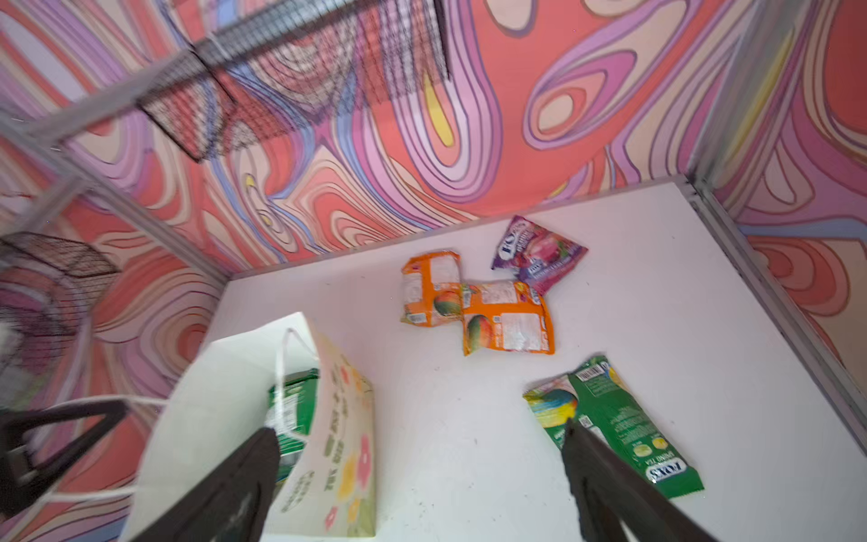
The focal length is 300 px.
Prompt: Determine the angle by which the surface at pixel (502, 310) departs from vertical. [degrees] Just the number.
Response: 78

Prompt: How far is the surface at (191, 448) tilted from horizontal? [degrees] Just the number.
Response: 77

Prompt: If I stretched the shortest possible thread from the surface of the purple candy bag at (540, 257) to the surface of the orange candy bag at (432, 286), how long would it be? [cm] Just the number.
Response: 6

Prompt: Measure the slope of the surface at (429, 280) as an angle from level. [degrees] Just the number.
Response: 10

